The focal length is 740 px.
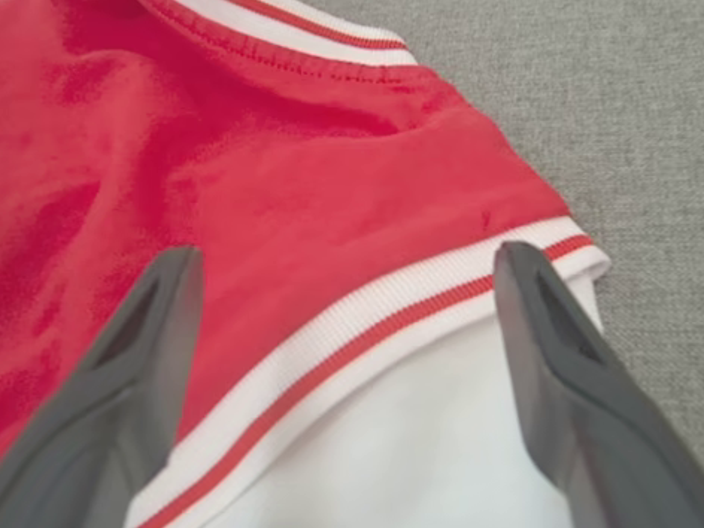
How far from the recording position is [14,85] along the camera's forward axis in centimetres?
20.8

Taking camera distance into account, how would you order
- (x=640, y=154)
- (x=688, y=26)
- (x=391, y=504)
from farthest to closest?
(x=688, y=26)
(x=640, y=154)
(x=391, y=504)

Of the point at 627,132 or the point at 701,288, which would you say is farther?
the point at 627,132

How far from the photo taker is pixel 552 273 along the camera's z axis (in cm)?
9.7

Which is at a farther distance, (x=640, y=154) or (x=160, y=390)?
(x=640, y=154)

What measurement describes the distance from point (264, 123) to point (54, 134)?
0.191 feet

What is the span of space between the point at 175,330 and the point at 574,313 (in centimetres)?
5.2

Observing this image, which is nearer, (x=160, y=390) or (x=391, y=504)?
(x=160, y=390)

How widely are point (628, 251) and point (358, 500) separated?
0.245 feet

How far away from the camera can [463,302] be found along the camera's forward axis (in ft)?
0.454

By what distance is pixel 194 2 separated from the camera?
193mm

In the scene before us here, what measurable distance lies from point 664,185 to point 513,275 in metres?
0.078

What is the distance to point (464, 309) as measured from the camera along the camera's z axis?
138mm

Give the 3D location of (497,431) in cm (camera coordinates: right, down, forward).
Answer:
(2.7, 3.0, 13.0)

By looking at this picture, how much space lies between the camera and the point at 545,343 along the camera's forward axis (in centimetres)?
8.6

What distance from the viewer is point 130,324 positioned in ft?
0.308

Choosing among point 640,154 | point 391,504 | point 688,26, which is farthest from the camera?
point 688,26

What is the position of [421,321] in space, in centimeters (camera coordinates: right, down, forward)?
(1.4, 1.1, 13.8)

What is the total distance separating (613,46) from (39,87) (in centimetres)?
16.2

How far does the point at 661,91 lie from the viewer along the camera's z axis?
0.176 metres

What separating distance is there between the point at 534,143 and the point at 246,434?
97 mm

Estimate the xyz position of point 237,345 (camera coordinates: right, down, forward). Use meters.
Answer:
(-0.023, 0.016, 0.146)

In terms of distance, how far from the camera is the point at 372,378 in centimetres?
14.1
